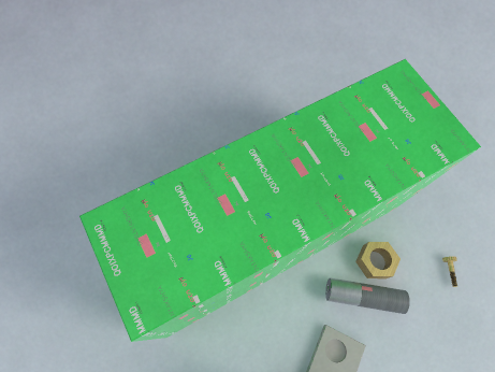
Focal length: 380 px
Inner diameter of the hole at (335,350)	1.9 centimeters
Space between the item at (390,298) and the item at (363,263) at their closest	0.7 centimeters
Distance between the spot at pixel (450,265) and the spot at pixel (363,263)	8.5 centimeters
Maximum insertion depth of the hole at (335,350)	0.5 centimeters
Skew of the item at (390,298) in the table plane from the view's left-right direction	8 deg
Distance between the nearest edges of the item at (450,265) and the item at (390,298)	4.8 centimeters
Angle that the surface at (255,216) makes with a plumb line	90 deg
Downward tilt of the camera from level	69 deg
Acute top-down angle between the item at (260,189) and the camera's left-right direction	29 deg
